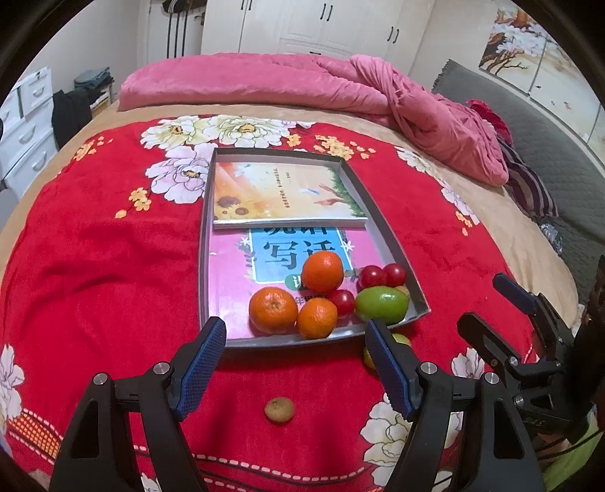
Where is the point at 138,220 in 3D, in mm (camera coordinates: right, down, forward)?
(-193, -47, 232)

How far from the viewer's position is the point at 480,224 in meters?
0.399

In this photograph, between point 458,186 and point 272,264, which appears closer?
point 272,264

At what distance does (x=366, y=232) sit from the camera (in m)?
0.317

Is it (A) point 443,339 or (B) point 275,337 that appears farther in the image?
(A) point 443,339

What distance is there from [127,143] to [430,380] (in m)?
0.532

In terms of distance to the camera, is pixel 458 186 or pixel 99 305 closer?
pixel 99 305

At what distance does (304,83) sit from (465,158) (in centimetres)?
58.1

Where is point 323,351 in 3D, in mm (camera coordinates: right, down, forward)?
(23, 86, 205)

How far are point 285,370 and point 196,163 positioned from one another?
1.069ft

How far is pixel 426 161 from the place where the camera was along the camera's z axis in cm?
57.7

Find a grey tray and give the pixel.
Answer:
(206, 242)

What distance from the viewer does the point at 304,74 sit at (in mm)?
599

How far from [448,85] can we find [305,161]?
2.125 metres

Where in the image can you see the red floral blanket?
[95, 246]

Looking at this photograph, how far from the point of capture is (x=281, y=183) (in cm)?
32.8

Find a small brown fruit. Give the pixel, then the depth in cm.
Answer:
(279, 410), 15.5 cm

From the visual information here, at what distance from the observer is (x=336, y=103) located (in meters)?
0.629

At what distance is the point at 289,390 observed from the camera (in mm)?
178

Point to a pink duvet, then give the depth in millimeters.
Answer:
(265, 83), 545 millimeters

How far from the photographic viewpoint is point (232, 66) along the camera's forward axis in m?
0.549

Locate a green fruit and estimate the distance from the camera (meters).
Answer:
[381,304], 0.199 meters
